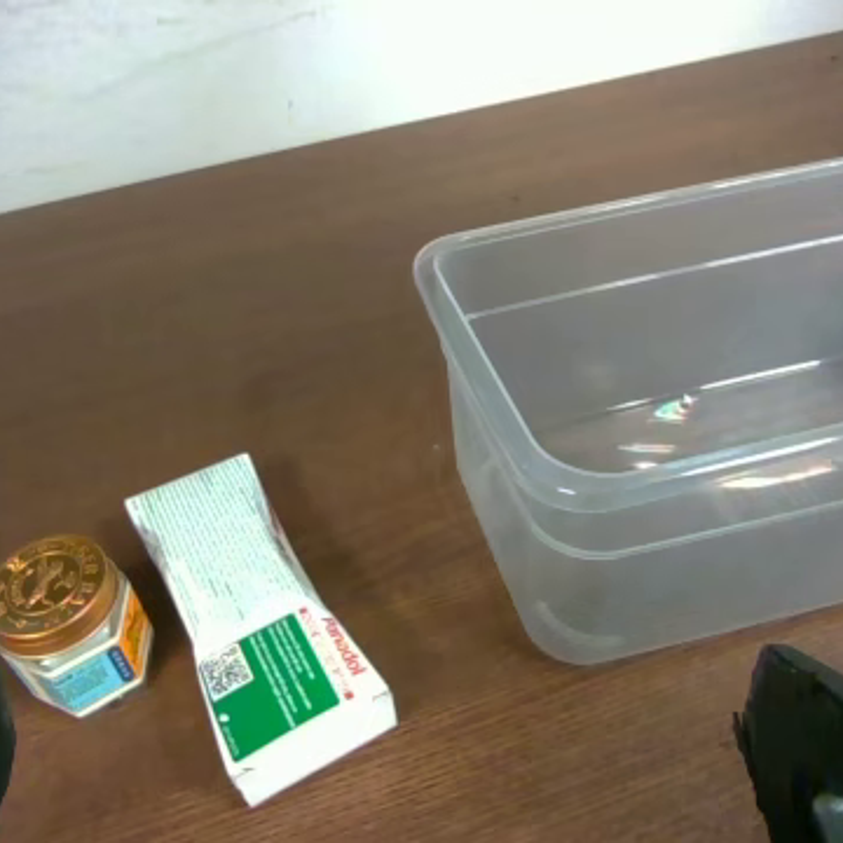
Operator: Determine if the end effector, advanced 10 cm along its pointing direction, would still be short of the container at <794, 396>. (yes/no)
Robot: Yes.
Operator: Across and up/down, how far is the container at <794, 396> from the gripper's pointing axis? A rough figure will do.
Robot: Move the gripper 18 cm to the right and 7 cm down.
